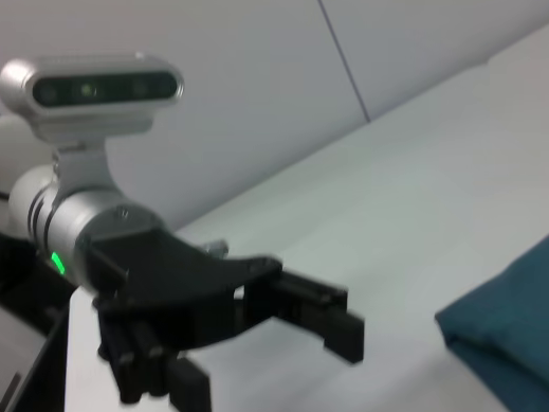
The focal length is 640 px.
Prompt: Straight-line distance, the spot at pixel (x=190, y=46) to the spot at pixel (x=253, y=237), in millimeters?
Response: 258 mm

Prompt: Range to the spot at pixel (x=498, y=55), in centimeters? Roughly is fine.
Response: 84 cm

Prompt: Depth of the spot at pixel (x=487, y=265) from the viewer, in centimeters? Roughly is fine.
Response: 45 cm

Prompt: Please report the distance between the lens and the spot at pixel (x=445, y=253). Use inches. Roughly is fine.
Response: 19 in

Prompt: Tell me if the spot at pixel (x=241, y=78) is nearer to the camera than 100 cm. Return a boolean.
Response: true

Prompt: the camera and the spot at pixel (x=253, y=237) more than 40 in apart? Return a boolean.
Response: false

